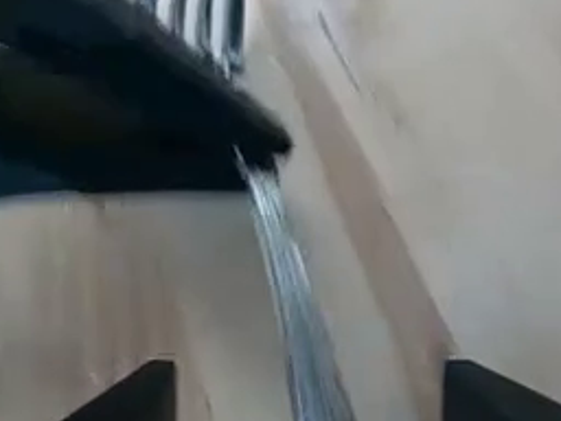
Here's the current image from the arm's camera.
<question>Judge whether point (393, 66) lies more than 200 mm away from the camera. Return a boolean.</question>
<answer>false</answer>
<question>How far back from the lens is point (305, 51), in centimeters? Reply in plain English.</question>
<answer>The range from the camera to point (305, 51) is 16.6 cm.</answer>
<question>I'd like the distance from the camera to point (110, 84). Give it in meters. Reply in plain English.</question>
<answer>The z-distance from the camera to point (110, 84) is 0.109 m.</answer>
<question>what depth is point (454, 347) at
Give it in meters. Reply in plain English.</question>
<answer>Relative to the camera, point (454, 347) sits at a depth of 0.120 m.</answer>
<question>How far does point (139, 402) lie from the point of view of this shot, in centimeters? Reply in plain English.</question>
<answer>The depth of point (139, 402) is 8.4 cm.</answer>
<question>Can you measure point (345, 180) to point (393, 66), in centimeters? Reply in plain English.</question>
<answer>distance from point (345, 180) to point (393, 66) is roughly 3.0 cm</answer>
